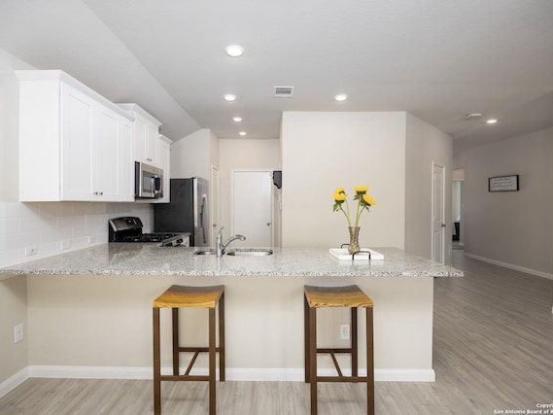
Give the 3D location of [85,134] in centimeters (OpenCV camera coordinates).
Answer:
(-145, -55, 232)

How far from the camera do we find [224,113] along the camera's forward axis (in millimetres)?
4127

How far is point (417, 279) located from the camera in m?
2.30

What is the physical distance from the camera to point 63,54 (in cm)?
219

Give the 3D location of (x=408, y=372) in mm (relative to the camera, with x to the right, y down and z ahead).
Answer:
(964, 1209, 2321)

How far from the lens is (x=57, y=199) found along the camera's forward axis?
2087 millimetres

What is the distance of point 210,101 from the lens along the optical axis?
364 centimetres

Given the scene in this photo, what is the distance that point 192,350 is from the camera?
86.9 inches

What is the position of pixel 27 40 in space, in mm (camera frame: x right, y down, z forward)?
(-1613, -1083, 1972)

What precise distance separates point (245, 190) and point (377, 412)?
437 centimetres

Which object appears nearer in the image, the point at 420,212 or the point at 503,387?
the point at 503,387

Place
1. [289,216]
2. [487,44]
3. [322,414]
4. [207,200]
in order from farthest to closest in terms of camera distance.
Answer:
[207,200] → [289,216] → [487,44] → [322,414]

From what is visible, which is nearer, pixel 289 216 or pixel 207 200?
pixel 289 216

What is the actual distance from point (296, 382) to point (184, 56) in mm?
2670

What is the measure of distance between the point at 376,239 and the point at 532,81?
2.29 meters

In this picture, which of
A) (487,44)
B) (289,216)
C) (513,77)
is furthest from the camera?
(289,216)

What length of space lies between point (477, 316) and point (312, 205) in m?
2.25

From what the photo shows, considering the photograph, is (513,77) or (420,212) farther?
(420,212)

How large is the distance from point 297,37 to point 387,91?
59.4 inches

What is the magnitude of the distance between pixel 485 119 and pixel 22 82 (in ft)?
17.7

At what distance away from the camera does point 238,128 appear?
5.02 m

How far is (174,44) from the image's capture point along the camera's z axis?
2.32m

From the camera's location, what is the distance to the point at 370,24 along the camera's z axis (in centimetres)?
213
